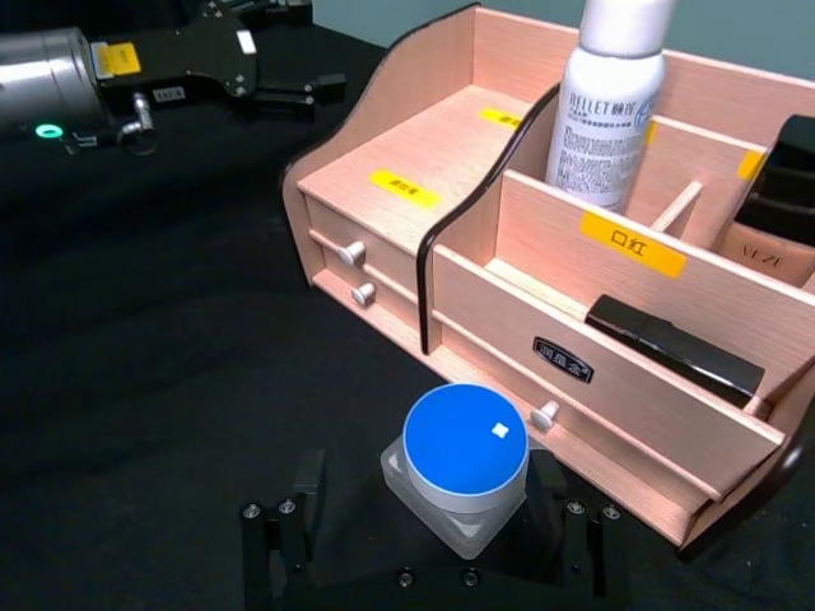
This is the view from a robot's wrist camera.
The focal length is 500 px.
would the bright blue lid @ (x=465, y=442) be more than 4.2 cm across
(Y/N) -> Y
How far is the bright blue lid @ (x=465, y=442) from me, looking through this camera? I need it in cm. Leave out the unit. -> 21.4
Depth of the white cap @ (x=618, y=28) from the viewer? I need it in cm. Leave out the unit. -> 20.0
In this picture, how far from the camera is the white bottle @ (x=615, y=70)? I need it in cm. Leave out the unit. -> 21.0
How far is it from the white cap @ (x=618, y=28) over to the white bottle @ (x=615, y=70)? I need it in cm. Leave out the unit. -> 1.6
